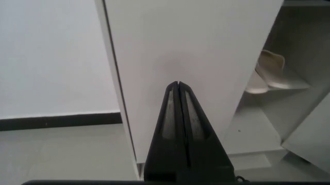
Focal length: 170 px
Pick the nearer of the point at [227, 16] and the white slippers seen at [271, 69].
the point at [227, 16]
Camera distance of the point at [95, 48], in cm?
49.1 centimetres
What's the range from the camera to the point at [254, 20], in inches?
8.9 inches
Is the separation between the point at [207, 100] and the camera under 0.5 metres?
yes
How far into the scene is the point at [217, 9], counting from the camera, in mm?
208 millimetres
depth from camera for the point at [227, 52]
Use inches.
10.0 inches
